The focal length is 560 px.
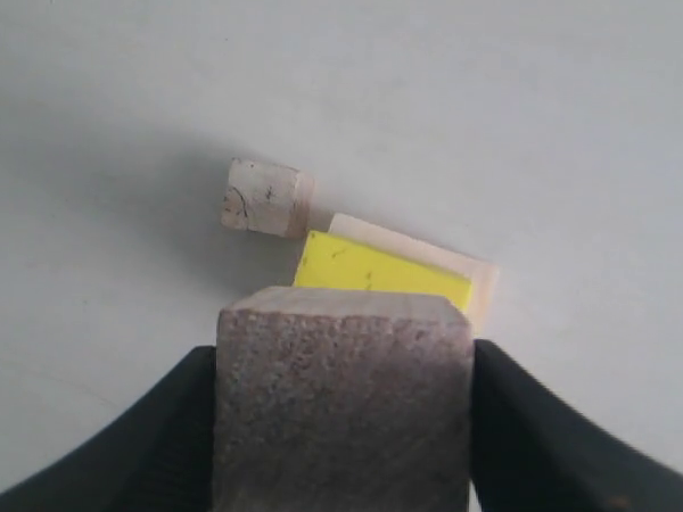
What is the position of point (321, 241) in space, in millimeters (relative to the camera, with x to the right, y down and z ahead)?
(-7, -5, 202)

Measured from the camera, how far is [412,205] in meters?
0.336

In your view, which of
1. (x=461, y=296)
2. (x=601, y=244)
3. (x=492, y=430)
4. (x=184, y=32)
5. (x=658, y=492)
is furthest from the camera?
(x=184, y=32)

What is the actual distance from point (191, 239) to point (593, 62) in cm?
26.4

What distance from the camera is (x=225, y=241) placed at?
0.360m

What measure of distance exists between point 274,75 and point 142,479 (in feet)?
1.030

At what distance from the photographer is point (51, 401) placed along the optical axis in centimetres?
38.6

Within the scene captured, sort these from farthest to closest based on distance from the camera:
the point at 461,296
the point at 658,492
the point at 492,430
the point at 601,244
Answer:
the point at 601,244
the point at 461,296
the point at 492,430
the point at 658,492

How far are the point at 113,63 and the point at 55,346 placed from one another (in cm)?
19.7

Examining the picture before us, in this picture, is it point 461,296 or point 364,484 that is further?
point 461,296

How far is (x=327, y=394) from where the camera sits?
9.4cm

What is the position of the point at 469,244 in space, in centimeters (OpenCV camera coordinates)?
(7.5, -0.7, 32.9)

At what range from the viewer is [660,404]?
30.8 cm

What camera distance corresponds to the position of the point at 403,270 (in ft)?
0.651

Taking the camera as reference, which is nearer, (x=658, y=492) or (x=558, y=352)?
(x=658, y=492)

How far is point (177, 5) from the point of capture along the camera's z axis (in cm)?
36.8

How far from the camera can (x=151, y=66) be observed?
1.217 ft

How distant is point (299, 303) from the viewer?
0.119 meters

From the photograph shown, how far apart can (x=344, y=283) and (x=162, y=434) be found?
122 mm

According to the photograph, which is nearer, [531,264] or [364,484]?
[364,484]

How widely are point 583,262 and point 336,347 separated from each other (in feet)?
0.829

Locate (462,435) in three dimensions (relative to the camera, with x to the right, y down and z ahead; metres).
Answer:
(0.022, 0.032, 0.102)

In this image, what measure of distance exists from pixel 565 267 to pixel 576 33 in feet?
0.438
